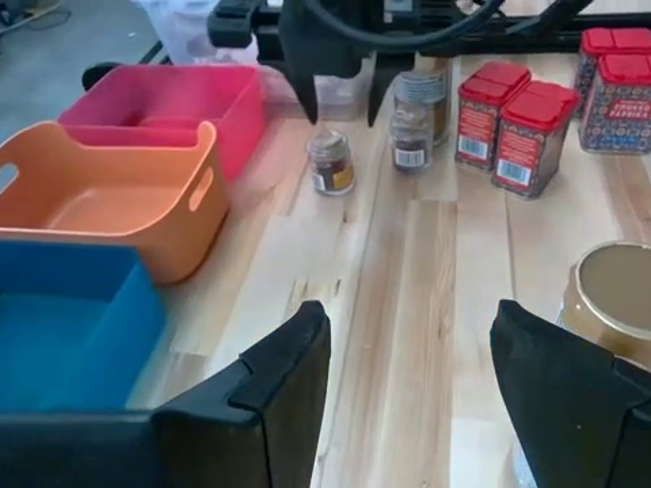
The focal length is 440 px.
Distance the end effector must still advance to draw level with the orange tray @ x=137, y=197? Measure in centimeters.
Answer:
34.6 cm
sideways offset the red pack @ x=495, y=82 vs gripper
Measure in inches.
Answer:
4.1 in to the right
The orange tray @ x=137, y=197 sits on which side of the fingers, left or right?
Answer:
Left
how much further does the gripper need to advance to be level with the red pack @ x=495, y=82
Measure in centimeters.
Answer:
33.2 cm
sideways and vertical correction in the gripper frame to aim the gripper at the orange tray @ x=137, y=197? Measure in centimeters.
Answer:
25.0 cm to the left / 4.9 cm down
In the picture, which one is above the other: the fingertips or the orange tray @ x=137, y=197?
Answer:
The orange tray @ x=137, y=197
